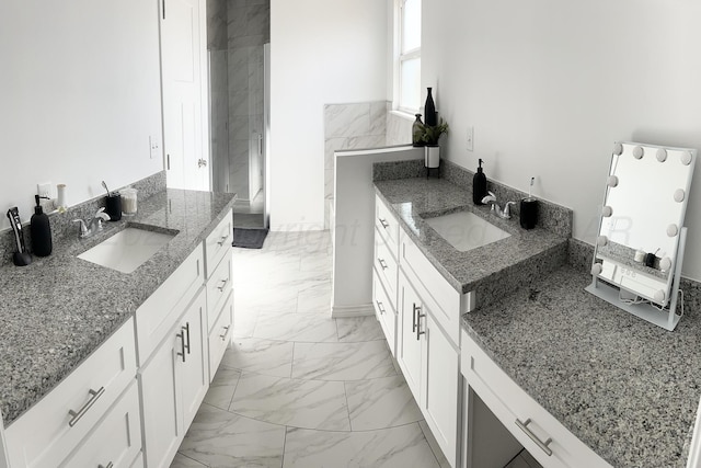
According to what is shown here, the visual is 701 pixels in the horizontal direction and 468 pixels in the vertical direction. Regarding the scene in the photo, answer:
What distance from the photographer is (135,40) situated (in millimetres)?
2703

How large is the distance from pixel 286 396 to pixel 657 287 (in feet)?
5.70

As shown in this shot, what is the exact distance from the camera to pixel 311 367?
2904mm

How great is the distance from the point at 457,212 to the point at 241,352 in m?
1.42

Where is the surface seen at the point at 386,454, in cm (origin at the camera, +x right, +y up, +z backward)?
(14, -88, -221)

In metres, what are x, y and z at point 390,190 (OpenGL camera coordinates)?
(0.22, 0.24, -3.03)

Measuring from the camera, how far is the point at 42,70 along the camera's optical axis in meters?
1.89

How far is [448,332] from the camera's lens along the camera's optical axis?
180 centimetres

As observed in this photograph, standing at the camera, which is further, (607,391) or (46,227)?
(46,227)

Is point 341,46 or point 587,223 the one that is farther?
point 341,46

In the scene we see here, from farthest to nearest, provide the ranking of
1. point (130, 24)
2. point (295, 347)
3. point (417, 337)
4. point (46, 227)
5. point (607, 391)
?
point (295, 347), point (130, 24), point (417, 337), point (46, 227), point (607, 391)

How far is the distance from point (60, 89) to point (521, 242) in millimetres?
1736

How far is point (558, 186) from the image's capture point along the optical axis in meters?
2.01

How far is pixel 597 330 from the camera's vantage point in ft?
4.52

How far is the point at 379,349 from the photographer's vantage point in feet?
10.2

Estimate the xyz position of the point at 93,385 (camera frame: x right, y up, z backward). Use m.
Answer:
(-0.61, -0.36, -1.32)

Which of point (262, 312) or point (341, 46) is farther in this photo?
point (341, 46)

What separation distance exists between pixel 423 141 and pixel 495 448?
1.91m

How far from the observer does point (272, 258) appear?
4859 millimetres

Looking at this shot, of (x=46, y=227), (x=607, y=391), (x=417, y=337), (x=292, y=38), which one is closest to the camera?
(x=607, y=391)

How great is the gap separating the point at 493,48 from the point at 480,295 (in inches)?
54.6

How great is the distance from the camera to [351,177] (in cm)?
329

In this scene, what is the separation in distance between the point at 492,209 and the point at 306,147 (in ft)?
11.2
